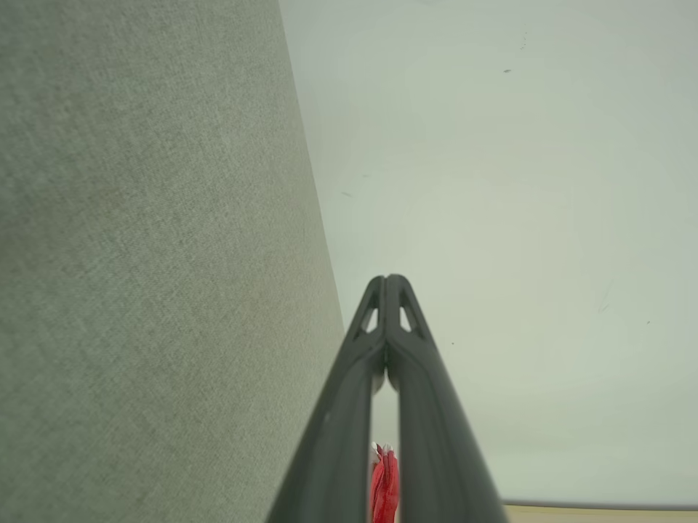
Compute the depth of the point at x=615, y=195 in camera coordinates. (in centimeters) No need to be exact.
53 cm
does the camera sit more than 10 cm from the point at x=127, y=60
Yes
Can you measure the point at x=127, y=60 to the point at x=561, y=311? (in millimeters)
750 mm
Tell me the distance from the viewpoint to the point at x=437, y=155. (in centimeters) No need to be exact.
54 cm
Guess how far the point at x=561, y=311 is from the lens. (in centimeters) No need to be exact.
66 cm
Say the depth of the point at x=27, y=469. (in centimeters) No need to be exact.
13 cm
